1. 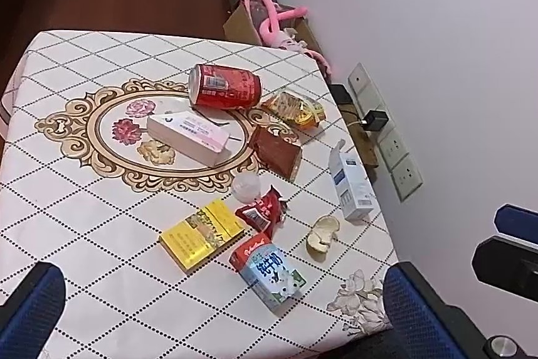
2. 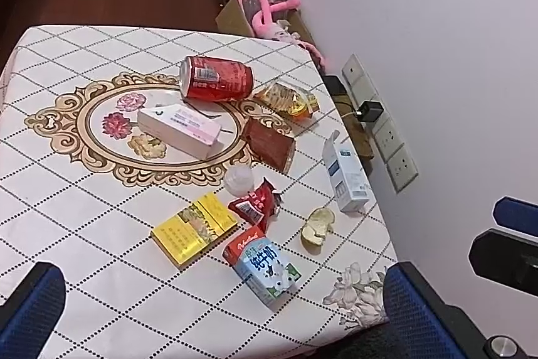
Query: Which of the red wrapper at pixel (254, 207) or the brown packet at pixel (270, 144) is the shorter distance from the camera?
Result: red wrapper
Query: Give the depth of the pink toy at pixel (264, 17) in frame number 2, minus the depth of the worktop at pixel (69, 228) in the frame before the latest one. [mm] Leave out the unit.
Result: 891
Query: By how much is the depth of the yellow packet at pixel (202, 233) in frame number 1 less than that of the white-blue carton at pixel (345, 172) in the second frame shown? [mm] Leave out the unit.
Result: 88
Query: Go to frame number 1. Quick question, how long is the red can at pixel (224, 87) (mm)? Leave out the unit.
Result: 117
